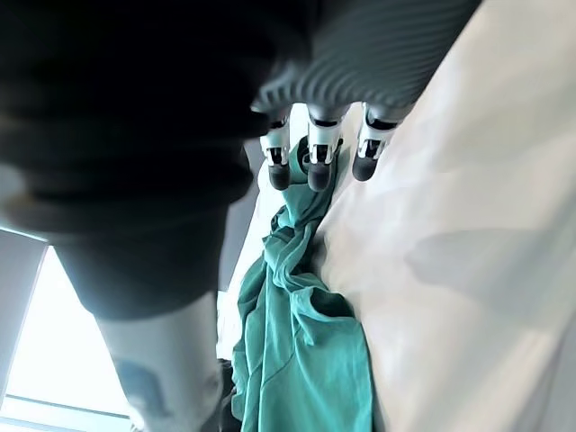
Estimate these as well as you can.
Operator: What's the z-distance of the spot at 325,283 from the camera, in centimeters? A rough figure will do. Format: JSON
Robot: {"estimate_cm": 29}
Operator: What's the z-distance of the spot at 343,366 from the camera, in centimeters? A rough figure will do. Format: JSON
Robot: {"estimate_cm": 21}
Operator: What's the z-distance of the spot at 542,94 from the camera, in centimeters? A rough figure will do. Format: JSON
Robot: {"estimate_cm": 14}
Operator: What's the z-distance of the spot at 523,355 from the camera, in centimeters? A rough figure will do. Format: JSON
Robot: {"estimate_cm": 12}
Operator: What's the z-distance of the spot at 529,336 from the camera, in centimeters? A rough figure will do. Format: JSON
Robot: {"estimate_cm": 12}
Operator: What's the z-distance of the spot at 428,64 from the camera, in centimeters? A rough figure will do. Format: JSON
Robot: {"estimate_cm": 7}
